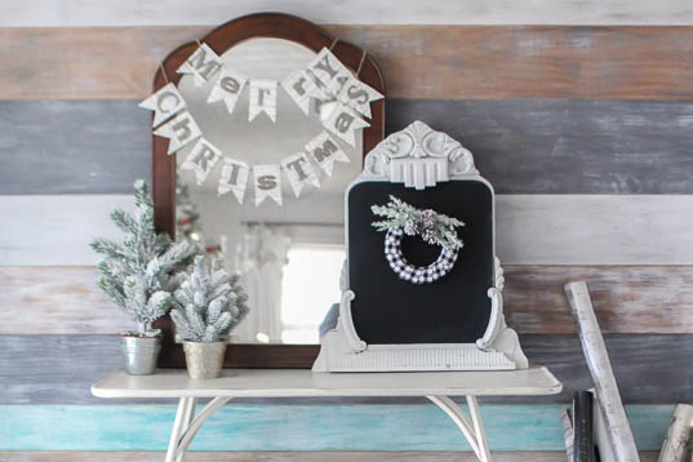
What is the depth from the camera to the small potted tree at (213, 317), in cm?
207.0
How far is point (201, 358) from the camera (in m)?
2.07
